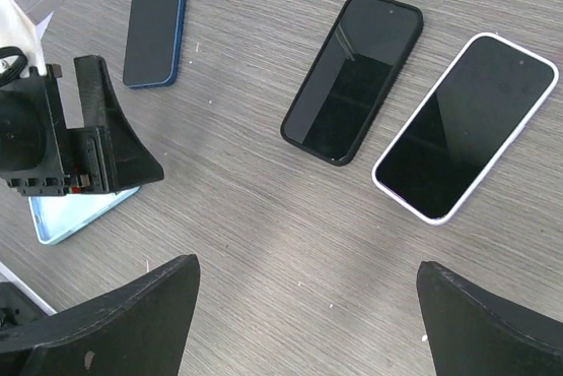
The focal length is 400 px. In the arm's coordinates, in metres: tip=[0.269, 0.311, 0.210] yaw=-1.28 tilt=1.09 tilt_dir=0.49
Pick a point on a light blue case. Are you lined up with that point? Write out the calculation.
Light blue case: pixel (58, 215)
Where the gripper would land if lowered vertically: (390, 284)
Gap right in the image ≈ -0.379 m
Gap up in the image ≈ 0.078 m
Image right, in the arm's axes = (cos(yaw), sin(yaw)) = (cos(-1.28), sin(-1.28)) = (0.287, -0.958)
Image up, in the arm's axes = (-sin(yaw), cos(yaw)) = (0.958, 0.287)
Move = gap right × image right + gap up × image up = -0.379 × (0.287, -0.958) + 0.078 × (0.958, 0.287) = (-0.034, 0.385) m
New position = tip + move = (0.269, 0.311) + (-0.034, 0.385) = (0.235, 0.696) m
Length of the move = √((-0.034)² + 0.385²) = 0.386 m
Lined up (within 0.02 m)? 0.386 ≥ 0.02, so no
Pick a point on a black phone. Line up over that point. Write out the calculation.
Black phone: pixel (375, 33)
Where the gripper would land if lowered vertically: (390, 284)
Gap right in the image ≈ -0.004 m
Gap up in the image ≈ 0.216 m
Image right, in the arm's axes = (cos(yaw), sin(yaw)) = (cos(-1.28), sin(-1.28)) = (0.287, -0.958)
Image up, in the arm's axes = (-sin(yaw), cos(yaw)) = (0.958, 0.287)
Move = gap right × image right + gap up × image up = -0.004 × (0.287, -0.958) + 0.216 × (0.958, 0.287) = (0.206, 0.066) m
New position = tip + move = (0.269, 0.311) + (0.206, 0.066) = (0.475, 0.377) m
Length of the move = √(0.206² + 0.066²) = 0.216 m
Lined up to begin with (within 0.02 m)? 0.216 ≥ 0.02, so no
